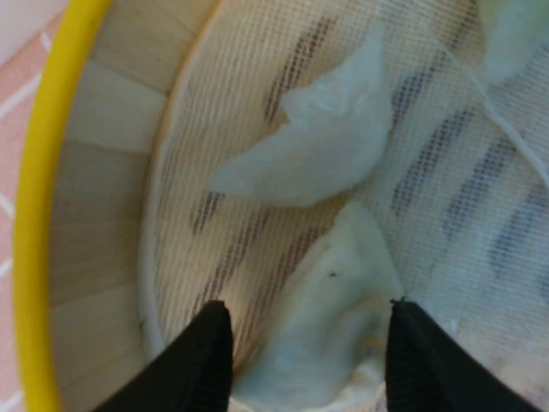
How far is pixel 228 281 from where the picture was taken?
12.3 centimetres

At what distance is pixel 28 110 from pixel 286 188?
0.091 m

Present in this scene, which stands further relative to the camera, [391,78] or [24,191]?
[391,78]

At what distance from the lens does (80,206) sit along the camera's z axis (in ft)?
0.348

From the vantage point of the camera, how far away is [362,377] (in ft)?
0.374

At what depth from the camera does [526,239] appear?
118 mm

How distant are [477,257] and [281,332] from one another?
0.162ft

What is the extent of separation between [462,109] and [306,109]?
37 millimetres

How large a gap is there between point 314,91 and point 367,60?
1.5 cm

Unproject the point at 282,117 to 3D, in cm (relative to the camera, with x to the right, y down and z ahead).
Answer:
(0.2, -2.1, 12.0)

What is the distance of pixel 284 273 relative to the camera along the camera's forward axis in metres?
0.125

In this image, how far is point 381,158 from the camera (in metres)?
0.121

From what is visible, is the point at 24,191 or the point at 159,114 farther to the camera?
the point at 159,114

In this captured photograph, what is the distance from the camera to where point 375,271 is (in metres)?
0.116

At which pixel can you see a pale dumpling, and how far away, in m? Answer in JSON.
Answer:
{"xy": [325, 286], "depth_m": 0.112}

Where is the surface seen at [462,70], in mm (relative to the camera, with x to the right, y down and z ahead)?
(43, -31, 118)

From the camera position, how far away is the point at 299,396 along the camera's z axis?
0.365ft

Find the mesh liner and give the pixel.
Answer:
(475, 199)
